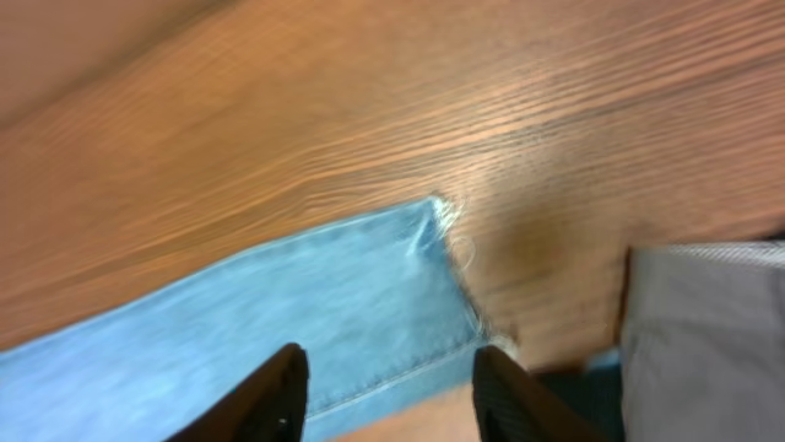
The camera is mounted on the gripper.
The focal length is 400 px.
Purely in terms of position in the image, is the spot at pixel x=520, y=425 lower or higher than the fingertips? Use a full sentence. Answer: The spot at pixel x=520, y=425 is lower in the image.
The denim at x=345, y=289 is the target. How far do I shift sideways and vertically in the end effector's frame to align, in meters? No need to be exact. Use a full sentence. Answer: To center the denim at x=345, y=289 on the tool axis, the gripper moves 0.03m left and 0.09m down.
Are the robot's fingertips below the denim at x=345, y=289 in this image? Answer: Yes.
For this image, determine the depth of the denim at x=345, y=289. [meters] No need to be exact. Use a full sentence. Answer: In this image, the depth of the denim at x=345, y=289 is roughly 0.29m.
